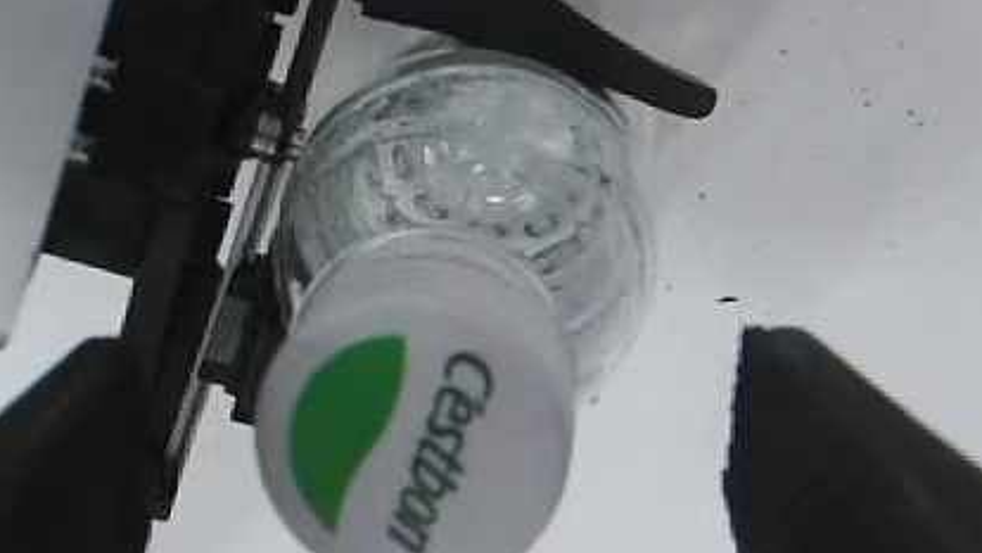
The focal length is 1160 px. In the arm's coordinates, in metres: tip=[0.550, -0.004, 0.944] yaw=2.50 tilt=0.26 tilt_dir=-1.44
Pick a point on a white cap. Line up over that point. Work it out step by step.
White cap: at (418, 388)
Going straight down, the gripper lands at: (442, 421)
Error right in the image ≈ -0.001 m
Error up in the image ≈ 0.009 m
Image right, in the arm's axes = (cos(yaw), sin(yaw)) = (cos(2.50), sin(2.50)) = (-0.801, 0.598)
Image up, in the arm's axes = (-sin(yaw), cos(yaw)) = (-0.598, -0.801)
Move = error right × image right + error up × image up = -0.001 × (-0.801, 0.598) + 0.009 × (-0.598, -0.801) = (-0.005, -0.008) m
New position = tip + move = (0.550, -0.004) + (-0.005, -0.008) = (0.545, -0.012) m
Distance to move = √((-0.005)² + (-0.008)²) = 0.009 m
Lined up before the move (within 0.02 m)? 0.009 < 0.02, so yes
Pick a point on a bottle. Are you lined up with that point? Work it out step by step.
Bottle: at (461, 245)
Going straight down, the gripper lands at: (442, 421)
Error right in the image ≈ 0.000 m
Error up in the image ≈ 0.018 m
Image right, in the arm's axes = (cos(yaw), sin(yaw)) = (cos(2.50), sin(2.50)) = (-0.801, 0.598)
Image up, in the arm's axes = (-sin(yaw), cos(yaw)) = (-0.598, -0.801)
Move = error right × image right + error up × image up = 0.000 × (-0.801, 0.598) + 0.018 × (-0.598, -0.801) = (-0.011, -0.014) m
New position = tip + move = (0.550, -0.004) + (-0.011, -0.014) = (0.539, -0.018) m
Distance to move = √((-0.011)² + (-0.014)²) = 0.018 m
Lined up (within 0.02 m)? 0.018 < 0.02, so yes
